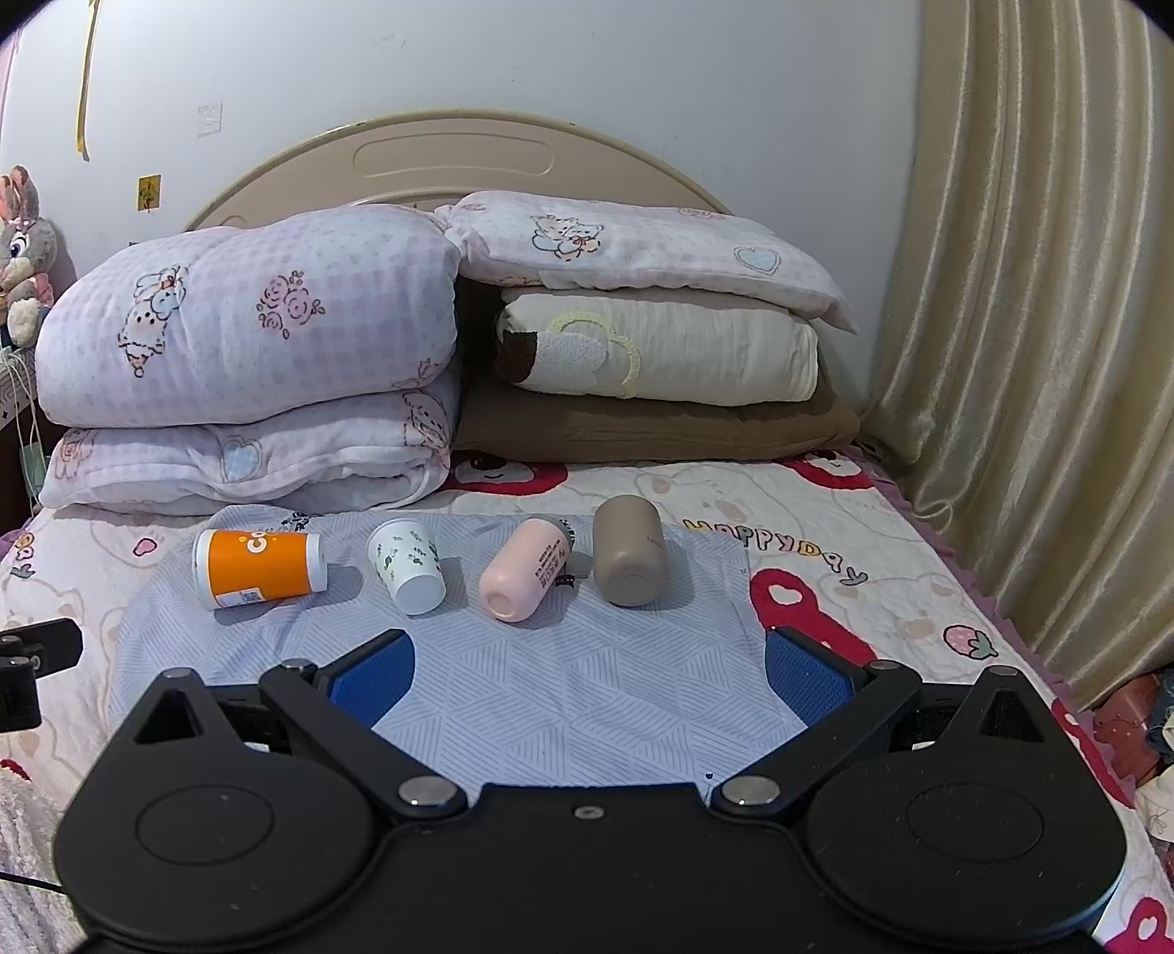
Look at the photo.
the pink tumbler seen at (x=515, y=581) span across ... 2.4 inches
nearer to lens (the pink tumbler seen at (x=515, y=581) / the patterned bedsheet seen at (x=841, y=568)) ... the pink tumbler
